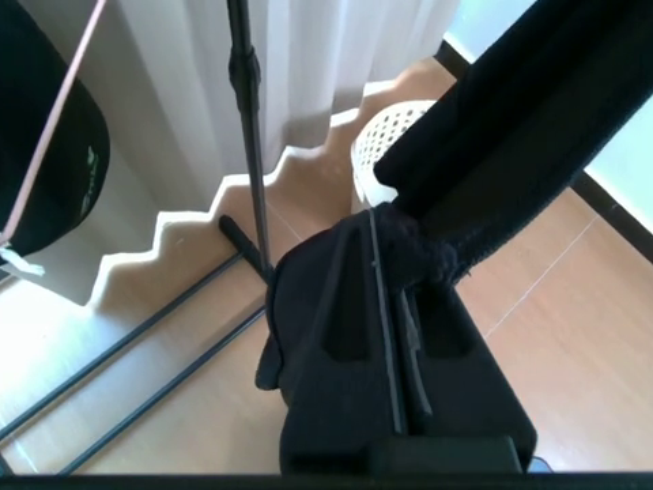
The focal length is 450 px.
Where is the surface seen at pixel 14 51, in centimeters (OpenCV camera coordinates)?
(-30.3, -18.9, 45.0)

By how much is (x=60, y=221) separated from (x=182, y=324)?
71.7 centimetres

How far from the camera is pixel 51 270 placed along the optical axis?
973 millimetres

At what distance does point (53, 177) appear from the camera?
0.528 meters

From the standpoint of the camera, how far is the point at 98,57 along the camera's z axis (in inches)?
26.99

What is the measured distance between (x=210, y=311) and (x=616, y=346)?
1.194m

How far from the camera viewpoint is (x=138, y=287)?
1.250 meters

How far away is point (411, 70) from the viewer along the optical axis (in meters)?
1.626

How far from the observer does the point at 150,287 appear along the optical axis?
1253 millimetres

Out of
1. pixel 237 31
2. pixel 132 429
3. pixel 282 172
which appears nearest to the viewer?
pixel 237 31

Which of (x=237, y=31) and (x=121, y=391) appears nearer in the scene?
(x=237, y=31)

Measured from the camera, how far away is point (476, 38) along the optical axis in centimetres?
145.5

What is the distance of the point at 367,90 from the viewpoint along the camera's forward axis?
148.4 cm

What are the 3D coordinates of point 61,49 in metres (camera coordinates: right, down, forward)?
(-0.372, -0.276, 0.646)

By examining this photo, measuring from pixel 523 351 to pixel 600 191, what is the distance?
613 millimetres

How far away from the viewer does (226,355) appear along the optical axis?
1.206 m

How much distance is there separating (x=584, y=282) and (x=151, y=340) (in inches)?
50.78

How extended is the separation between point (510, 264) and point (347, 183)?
57.5cm

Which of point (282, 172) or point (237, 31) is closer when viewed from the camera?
point (237, 31)

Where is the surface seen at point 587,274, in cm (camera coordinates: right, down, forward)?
(83.0, 9.3, 137.4)

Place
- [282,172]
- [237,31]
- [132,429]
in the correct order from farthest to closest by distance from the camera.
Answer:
[282,172] → [132,429] → [237,31]

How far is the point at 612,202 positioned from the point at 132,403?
1.546m

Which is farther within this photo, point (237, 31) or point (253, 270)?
point (253, 270)
